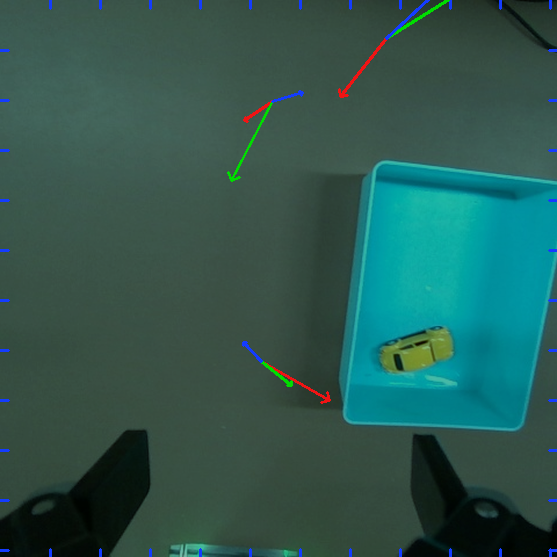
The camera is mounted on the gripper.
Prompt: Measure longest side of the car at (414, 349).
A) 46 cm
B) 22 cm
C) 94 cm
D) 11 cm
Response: D) 11 cm

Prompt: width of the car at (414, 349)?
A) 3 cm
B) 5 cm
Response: B) 5 cm

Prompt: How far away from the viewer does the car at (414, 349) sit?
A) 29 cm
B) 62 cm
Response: B) 62 cm

